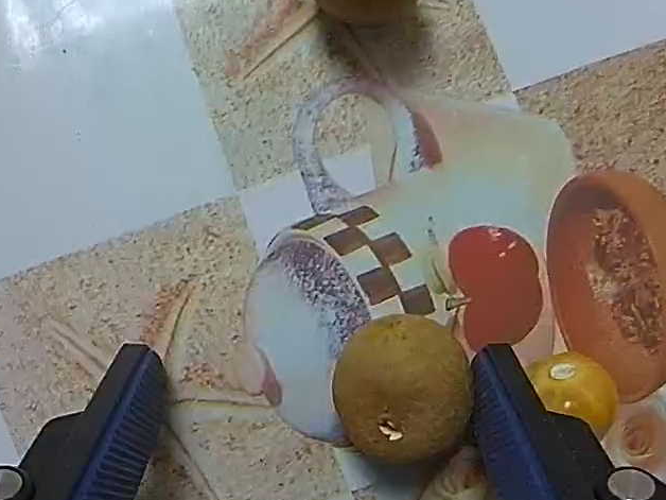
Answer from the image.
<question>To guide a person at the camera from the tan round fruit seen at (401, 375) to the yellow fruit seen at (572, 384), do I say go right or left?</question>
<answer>right</answer>
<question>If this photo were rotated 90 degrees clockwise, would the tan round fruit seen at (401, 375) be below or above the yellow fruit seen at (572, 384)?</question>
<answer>above</answer>
